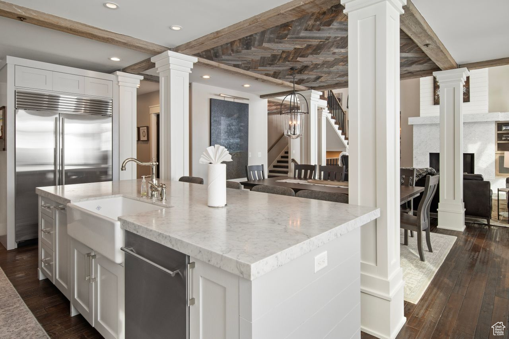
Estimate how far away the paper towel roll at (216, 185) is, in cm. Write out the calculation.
Edge pixels: (217, 163), (216, 207)
Physical size ≈ 28.1 cm
Size in pixels = √((217 − 216)² + (207 − 163)²) = 44 px
Focal length ≈ 300 px
Depth = focal length × physical size ÷ size in pixels = 300 × 28.1 ÷ 44 = 191.6 cm
